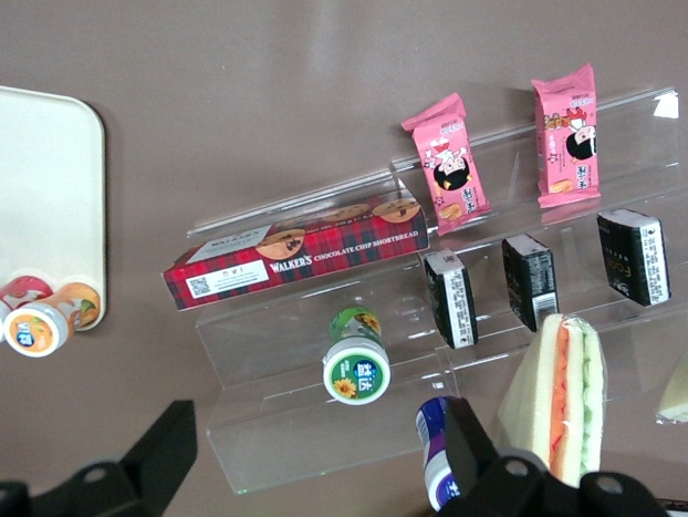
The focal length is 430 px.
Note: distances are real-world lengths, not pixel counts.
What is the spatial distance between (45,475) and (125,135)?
48.5 cm

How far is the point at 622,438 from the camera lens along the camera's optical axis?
0.566 m

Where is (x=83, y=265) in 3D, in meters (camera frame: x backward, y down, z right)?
(-0.498, 0.008, -0.303)

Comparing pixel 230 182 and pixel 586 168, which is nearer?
pixel 586 168

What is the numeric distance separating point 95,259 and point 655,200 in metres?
0.644

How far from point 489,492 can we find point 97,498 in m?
0.080

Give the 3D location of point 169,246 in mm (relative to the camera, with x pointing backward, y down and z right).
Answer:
(-493, -14, -201)

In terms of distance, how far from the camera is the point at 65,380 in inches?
21.51

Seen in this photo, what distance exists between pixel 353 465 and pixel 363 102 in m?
0.364

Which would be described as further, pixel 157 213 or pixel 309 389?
pixel 157 213

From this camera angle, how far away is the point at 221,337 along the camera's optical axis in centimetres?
50.2

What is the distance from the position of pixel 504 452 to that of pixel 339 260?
27.9 cm

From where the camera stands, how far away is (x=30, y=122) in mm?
452

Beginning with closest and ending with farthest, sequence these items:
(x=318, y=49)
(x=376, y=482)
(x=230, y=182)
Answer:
1. (x=318, y=49)
2. (x=230, y=182)
3. (x=376, y=482)

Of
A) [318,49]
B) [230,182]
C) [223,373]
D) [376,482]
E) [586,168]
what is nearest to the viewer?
[586,168]

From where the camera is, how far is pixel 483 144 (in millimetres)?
456

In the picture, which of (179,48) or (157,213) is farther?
(157,213)

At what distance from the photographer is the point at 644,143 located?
454 millimetres

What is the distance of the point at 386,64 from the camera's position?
0.435 meters

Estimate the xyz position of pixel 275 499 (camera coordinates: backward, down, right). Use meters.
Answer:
(-0.604, 0.342, -0.096)

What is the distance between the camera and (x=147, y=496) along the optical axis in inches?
4.22

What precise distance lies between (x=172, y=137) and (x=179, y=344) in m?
0.248

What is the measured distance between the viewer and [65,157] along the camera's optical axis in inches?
18.19
